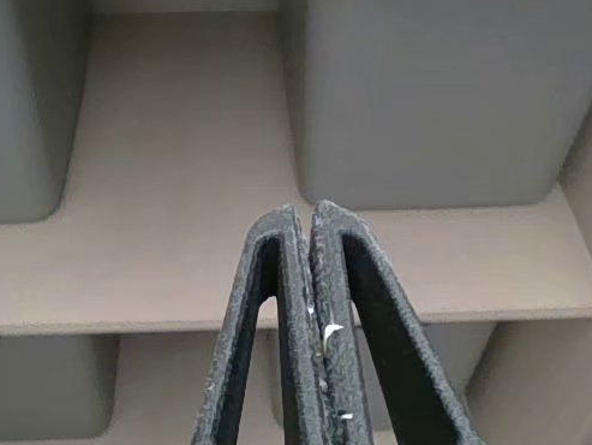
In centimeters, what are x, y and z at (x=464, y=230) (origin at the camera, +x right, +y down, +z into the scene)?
(14.7, 0.8, 70.4)

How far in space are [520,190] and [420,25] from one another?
0.216m

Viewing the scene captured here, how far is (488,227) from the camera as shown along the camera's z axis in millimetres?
708

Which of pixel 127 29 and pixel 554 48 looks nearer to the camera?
pixel 554 48

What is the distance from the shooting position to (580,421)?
2.322ft

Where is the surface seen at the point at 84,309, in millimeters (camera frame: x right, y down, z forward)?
(-176, 72, 625)

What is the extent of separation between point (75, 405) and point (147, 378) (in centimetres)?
14.7

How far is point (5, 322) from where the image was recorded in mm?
613

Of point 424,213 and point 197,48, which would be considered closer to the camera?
point 424,213

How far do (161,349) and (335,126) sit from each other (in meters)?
0.545

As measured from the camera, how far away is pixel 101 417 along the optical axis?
940mm

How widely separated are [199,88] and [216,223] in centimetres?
19.8

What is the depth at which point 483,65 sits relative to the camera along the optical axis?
1.946 ft

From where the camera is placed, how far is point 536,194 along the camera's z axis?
0.713 meters

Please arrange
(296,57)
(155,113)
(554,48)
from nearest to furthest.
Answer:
(554,48) → (296,57) → (155,113)

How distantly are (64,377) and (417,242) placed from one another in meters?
0.424

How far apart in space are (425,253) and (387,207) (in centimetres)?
5.7

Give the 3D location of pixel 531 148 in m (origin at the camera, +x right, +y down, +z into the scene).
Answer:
(0.194, -0.061, 0.665)

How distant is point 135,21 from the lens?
910 millimetres

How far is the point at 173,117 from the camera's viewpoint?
2.605 feet

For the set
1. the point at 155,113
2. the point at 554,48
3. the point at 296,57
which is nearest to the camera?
the point at 554,48

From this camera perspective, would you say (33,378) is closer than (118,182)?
No

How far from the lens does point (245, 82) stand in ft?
2.757
